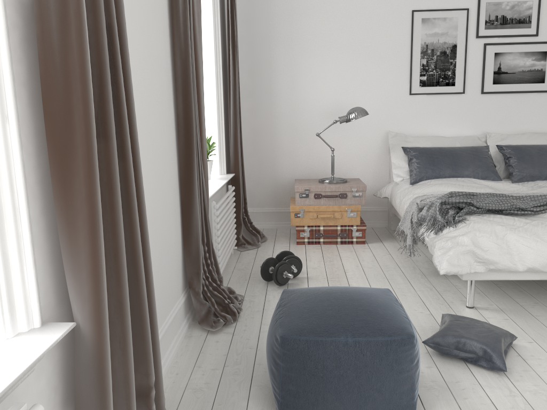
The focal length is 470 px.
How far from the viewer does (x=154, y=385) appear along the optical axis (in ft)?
4.96

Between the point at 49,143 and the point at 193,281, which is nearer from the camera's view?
the point at 49,143

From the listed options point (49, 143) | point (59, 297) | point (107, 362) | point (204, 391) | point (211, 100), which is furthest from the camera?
point (211, 100)

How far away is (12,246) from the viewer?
43.1 inches

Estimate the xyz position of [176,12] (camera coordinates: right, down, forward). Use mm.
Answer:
(-499, -985, 2424)

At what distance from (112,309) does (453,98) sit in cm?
437

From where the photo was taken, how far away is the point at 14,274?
3.63ft

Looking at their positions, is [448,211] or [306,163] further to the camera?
[306,163]

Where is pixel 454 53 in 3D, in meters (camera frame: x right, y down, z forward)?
(1.80, -1.51, 4.69)

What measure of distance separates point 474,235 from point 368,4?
9.50 feet

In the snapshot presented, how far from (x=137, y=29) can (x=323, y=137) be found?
3.16 m

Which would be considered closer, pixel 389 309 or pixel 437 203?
pixel 389 309

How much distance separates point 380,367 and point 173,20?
6.28 ft

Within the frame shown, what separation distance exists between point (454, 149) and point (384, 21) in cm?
145

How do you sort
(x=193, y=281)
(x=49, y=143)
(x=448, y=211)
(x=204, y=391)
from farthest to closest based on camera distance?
1. (x=448, y=211)
2. (x=193, y=281)
3. (x=204, y=391)
4. (x=49, y=143)

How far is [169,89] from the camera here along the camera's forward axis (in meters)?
2.43

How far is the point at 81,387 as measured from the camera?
121 centimetres

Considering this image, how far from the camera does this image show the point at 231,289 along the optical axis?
3.07m

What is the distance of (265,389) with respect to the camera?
207cm

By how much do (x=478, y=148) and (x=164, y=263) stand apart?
3333mm

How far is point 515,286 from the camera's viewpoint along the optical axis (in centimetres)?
323

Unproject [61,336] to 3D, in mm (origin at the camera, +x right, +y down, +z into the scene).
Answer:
(-498, 309, 1111)

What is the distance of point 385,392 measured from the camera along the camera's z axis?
68.6 inches
